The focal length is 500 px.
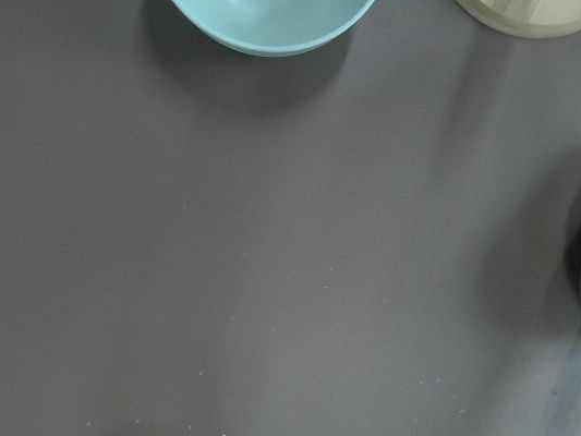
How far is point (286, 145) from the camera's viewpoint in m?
0.326

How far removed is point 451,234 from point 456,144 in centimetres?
6.0

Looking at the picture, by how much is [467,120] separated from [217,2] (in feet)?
0.582

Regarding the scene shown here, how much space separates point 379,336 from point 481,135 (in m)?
0.148

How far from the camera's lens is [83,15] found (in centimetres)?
32.0

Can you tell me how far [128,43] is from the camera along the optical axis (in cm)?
32.1

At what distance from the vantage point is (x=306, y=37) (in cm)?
28.6

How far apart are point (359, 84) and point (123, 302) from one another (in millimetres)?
206

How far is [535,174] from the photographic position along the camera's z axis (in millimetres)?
336

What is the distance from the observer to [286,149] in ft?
1.070

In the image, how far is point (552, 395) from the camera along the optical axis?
1.096ft

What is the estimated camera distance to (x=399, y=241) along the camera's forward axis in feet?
1.082

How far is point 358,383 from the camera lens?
1.073 ft

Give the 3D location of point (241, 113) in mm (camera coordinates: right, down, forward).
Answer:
(-32, -67, 325)

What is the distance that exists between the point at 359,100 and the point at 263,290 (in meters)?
0.138

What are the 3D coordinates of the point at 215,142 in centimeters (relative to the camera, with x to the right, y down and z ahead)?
(-4.8, -4.9, 32.3)

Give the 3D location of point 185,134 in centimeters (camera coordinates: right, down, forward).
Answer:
(-6.7, -5.3, 32.2)

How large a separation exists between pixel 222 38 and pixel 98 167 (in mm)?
117
